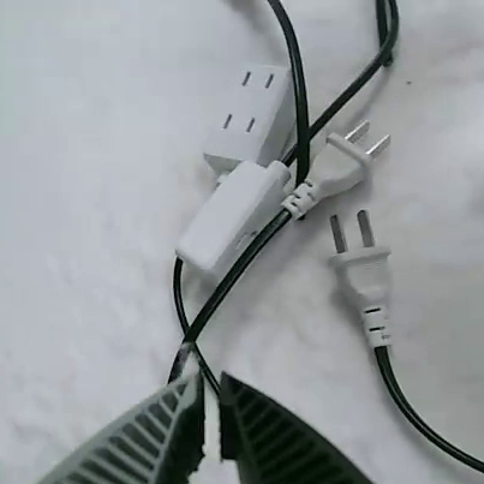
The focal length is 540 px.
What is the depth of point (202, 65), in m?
0.241
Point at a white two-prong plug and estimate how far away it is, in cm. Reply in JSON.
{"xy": [362, 272], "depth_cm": 19.8}
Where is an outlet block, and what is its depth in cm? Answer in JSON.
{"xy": [248, 108], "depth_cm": 21.8}
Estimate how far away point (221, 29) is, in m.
0.242
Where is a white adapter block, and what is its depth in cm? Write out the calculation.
Pixel: (229, 223)
Edges: (191, 265), (279, 162)
Apparent span = sqrt((279 - 191)^2 + (265 - 162)^2) = 135 px
Real span ≈ 5.1 cm
Distance = focal length * real span / apparent span = 540 * 5.1 / 135 = 20.4 cm
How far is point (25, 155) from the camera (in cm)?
26.7
